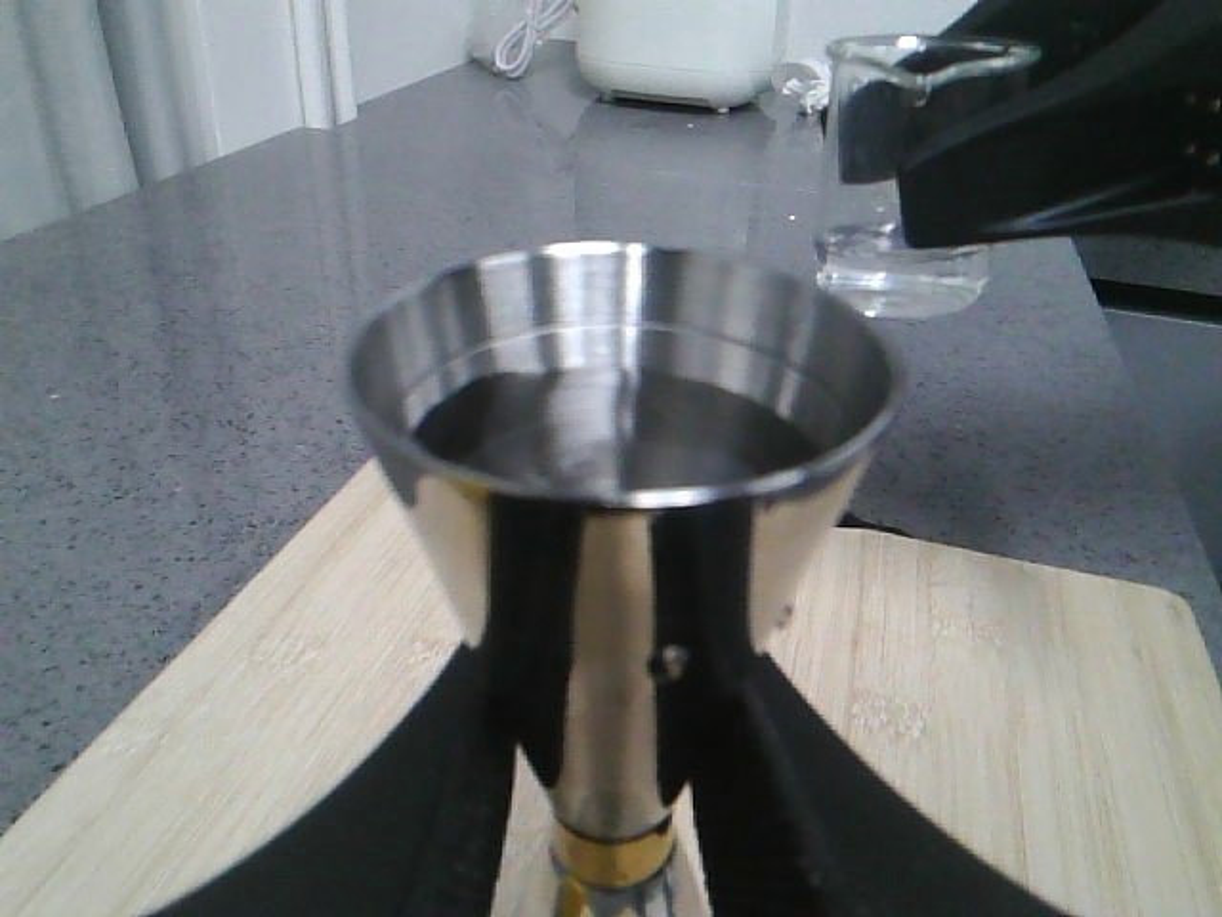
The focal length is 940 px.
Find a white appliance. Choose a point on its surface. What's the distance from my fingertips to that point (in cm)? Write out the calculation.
Where the fingertips would meet: pixel (608, 688), depth: about 11.6 cm
White appliance: pixel (690, 52), depth: about 92.8 cm
Ahead = object depth - fingertip depth = 92.8 - 11.6 = 81.2 cm
Right of the fingertips: about 7.7 cm
Down from the fingertips: about -39.4 cm
Straight-line distance = sqrt(ahead^2 + right^2 + down^2) = sqrt(81.2^2 + 7.7^2 + (-39.4)^2) = 90.6 cm
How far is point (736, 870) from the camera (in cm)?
9.3
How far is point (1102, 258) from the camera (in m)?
0.714
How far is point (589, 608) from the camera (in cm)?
7.2
